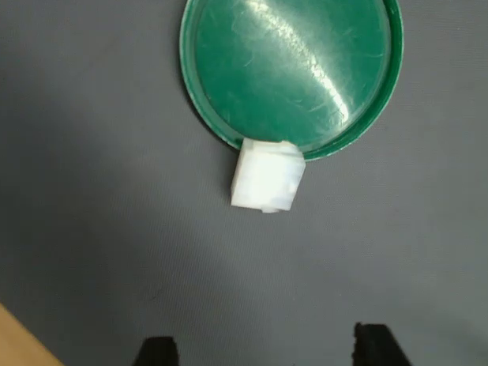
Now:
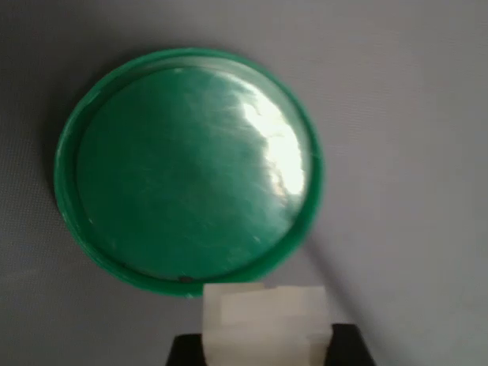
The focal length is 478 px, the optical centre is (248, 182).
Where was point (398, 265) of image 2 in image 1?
[479, 123]
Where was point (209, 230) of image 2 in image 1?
[308, 95]
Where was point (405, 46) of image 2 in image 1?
out of view
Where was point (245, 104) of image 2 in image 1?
out of view
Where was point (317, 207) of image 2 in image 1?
[400, 64]
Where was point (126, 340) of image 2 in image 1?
[243, 220]
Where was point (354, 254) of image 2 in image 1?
[438, 114]
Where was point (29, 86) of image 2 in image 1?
out of view
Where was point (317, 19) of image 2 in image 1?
out of view
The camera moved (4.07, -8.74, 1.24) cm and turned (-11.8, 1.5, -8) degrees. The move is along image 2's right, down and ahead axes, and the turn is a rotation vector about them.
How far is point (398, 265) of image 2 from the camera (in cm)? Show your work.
Same point in image 1: (479, 123)
Lens distortion: small
Without the rotation = (479, 123) rotated by (11.8, -1.5, 8) degrees = (486, 54)
Shift in y = 54 − 265 = -211 px
Pixels from centre = 54 − 182 = -128 px
Depth = (focal length × move down − pixels from centre × move ahead) ÷ shift = (478 × (-8.74) − (-128) × 1.24) ÷ (-211) = (-4177.72 − (-158.72)) ÷ (-211) = -4019 ÷ (-211) = 19.0 cm
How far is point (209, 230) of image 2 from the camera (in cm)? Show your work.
Same point in image 1: (308, 95)
Lens distortion: small
Without the rotation = (308, 95) rotated by (11.8, -1.5, 8) degrees = (318, -2)
Shift in y = -2 − 230 = -232 px
Pixels from centre = -2 − 182 = -184 px
Depth = (focal length × move down − pixels from centre × move ahead) ÷ shift = (478 × (-8.74) − (-184) × 1.24) ÷ (-232) = (-4177.72 − (-228.16)) ÷ (-232) = -3949.56 ÷ (-232) = 17.0 cm
